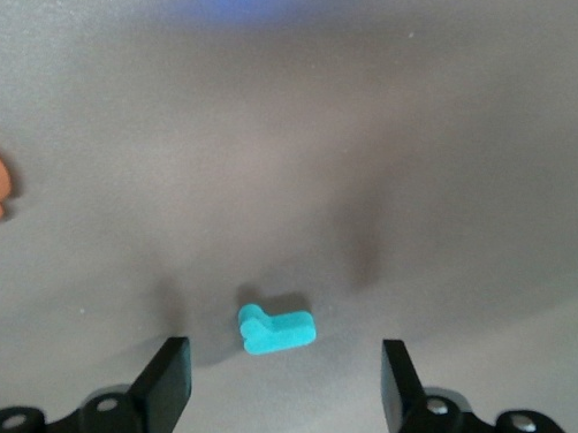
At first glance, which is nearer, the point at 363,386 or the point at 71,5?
the point at 71,5

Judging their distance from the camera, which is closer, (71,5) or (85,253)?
(71,5)

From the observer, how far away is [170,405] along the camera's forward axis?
14.0cm

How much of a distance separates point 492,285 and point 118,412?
0.433 feet

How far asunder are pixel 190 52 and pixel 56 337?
0.349 ft

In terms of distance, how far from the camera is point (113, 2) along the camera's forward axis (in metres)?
0.112

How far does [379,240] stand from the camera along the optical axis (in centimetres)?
15.2

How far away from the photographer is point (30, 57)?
117mm

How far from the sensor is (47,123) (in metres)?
0.125

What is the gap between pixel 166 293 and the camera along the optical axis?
15.3cm

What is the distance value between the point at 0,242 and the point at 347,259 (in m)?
0.108

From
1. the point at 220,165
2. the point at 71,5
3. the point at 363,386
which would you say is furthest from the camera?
the point at 363,386

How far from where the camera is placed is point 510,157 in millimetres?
142

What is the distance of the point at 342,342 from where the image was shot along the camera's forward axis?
0.171m

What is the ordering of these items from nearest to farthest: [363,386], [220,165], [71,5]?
[71,5] → [220,165] → [363,386]

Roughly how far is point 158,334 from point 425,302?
0.098 m

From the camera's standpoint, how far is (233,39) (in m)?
0.119

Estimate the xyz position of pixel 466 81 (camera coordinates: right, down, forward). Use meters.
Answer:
(0.054, -0.041, 0.130)

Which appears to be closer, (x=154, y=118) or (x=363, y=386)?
(x=154, y=118)

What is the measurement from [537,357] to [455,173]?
0.101 m

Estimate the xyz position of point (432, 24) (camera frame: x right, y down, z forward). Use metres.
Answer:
(0.041, -0.055, 0.121)

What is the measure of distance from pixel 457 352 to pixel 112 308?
0.133 meters

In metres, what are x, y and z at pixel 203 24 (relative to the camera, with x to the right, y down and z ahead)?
(-0.023, -0.051, 0.117)
